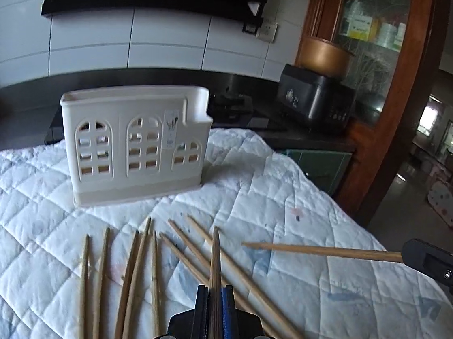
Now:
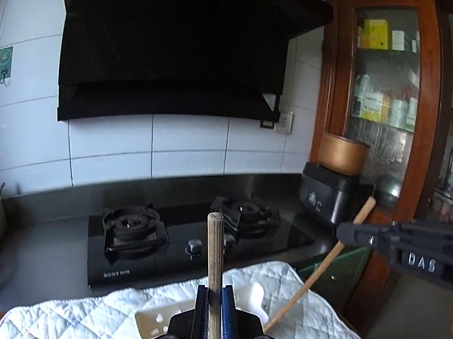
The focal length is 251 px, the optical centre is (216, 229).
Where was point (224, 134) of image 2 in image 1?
[205, 32]
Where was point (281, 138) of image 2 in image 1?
[264, 45]
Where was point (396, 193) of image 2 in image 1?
[379, 108]
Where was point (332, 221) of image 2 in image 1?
[309, 117]
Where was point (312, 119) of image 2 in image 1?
[298, 33]
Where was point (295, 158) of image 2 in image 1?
[277, 67]
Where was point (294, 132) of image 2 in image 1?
[277, 42]
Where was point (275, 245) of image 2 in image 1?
[245, 124]
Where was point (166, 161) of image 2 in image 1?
[143, 52]
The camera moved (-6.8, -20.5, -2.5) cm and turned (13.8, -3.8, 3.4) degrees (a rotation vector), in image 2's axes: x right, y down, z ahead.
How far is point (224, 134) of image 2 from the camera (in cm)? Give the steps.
Match in image 1: (205, 32)
Lens distortion: too large to triangulate
Depth by eye ≈ 102.8 cm
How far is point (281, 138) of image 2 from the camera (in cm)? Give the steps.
Match in image 1: (264, 45)
Lens distortion: too large to triangulate
Depth by eye ≈ 115.0 cm
